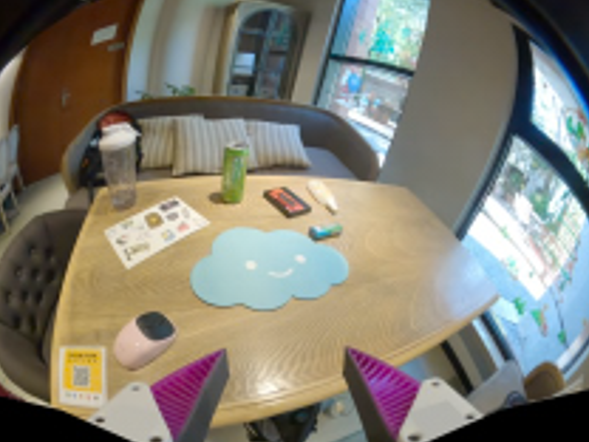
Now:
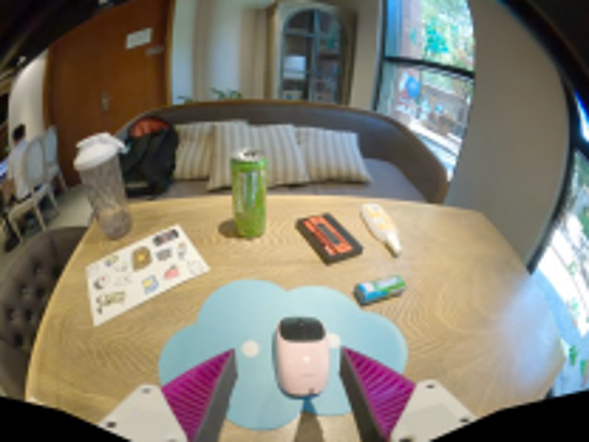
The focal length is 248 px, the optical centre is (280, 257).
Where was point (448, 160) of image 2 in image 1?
[382, 144]
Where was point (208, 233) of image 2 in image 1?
[201, 201]
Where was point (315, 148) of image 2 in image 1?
[263, 139]
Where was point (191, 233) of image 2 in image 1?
[188, 202]
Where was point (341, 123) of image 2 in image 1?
[285, 116]
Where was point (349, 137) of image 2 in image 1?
[292, 129]
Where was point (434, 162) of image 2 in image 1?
[366, 148]
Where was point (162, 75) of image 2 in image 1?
[119, 70]
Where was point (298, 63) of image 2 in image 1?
[248, 60]
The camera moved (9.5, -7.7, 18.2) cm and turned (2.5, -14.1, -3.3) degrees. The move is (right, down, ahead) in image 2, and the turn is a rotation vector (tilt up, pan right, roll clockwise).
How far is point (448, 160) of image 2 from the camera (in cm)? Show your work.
In image 1: (382, 144)
Lens distortion: too large to triangulate
Depth ≈ 133.8 cm
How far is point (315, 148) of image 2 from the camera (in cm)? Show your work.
In image 1: (263, 139)
Lens distortion: too large to triangulate
Depth ≈ 117.9 cm
